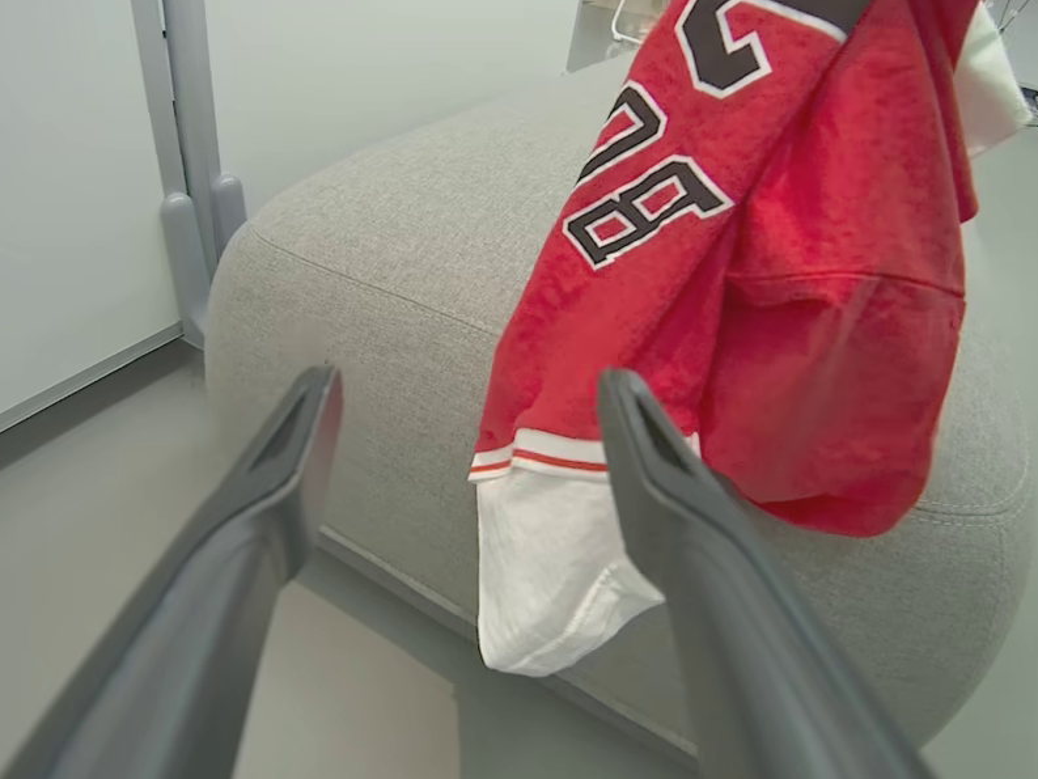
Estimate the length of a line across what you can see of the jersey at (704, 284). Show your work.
Real size: about 14.4 cm
Edge pixels: (546, 239), (955, 356)
Apparent size = sqrt((955 - 546)^2 + (356 - 239)^2) = 425 px
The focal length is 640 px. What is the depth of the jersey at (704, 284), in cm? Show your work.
Distance = focal length * real size / apparent size = 640 * 14.4 / 425 = 21.7 cm
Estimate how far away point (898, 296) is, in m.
0.195
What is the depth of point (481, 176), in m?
0.484
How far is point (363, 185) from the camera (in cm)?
47.5
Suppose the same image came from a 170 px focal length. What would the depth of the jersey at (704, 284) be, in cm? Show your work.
Distance = focal length * real size / apparent size = 170 * 14.4 / 425 = 5.8 cm
